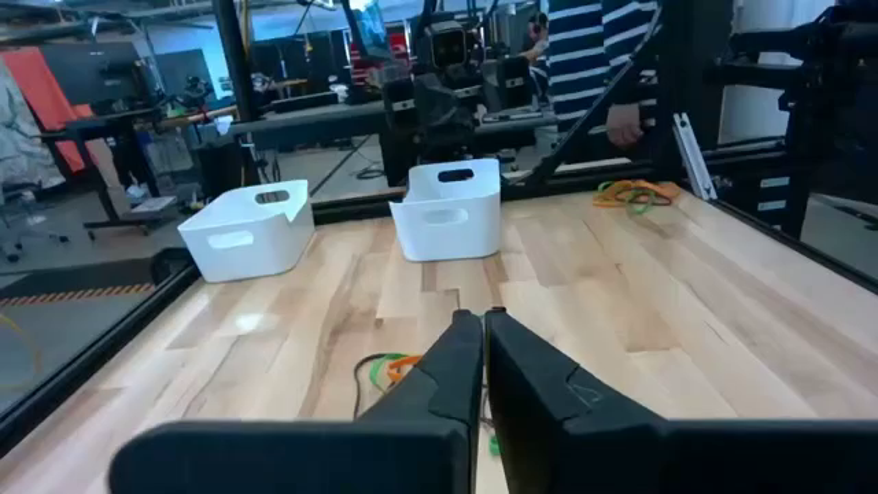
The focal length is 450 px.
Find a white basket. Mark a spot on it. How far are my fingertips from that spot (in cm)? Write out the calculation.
Where the fingertips would meet: at (483, 329), depth: about 11.0 cm
White basket: at (244, 235), depth: about 56.0 cm
Forward = object depth - fingertip depth = 56.0 - 11.0 = 45.0 cm
Right of the fingertips: about -26.0 cm
Down from the fingertips: about -3.9 cm
Straight-line distance = sqrt(forward^2 + right^2 + down^2) = sqrt(45.0^2 + (-26.0)^2 + (-3.9)^2) = 52.1 cm
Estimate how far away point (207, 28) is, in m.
4.058
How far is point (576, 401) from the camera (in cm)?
6.3
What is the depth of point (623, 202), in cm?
66.1
